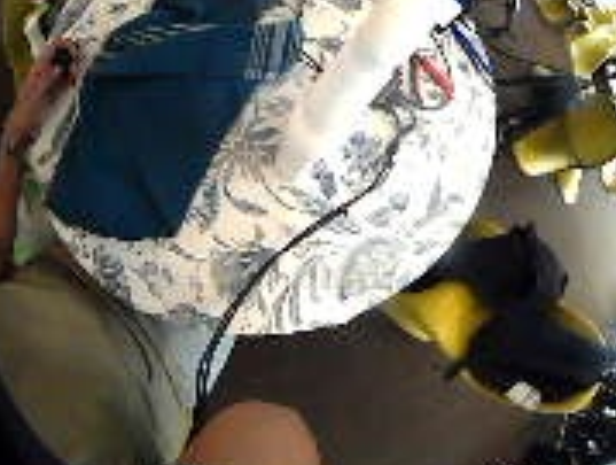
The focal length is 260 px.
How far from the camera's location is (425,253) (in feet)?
1.280

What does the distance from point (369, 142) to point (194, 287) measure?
30.9 cm

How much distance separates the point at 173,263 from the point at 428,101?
0.463 m

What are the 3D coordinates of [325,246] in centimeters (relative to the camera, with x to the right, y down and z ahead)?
(2.2, 1.9, 35.9)

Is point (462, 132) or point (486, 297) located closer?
point (462, 132)

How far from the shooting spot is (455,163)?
0.402 meters

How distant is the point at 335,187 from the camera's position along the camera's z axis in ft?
1.180

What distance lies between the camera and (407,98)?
1.240 feet

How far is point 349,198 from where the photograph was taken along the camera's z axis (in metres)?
0.364

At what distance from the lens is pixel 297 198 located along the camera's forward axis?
1.148 ft

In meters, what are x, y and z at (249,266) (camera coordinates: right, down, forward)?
(-0.074, 0.043, 0.340)

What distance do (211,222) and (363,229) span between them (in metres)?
0.201

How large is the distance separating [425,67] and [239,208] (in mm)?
396

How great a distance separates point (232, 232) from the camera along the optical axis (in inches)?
13.22

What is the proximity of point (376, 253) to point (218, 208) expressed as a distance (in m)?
0.222

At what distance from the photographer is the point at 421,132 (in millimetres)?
385

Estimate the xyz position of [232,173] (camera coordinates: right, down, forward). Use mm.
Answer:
(-98, -70, 332)

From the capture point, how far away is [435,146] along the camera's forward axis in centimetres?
39.3
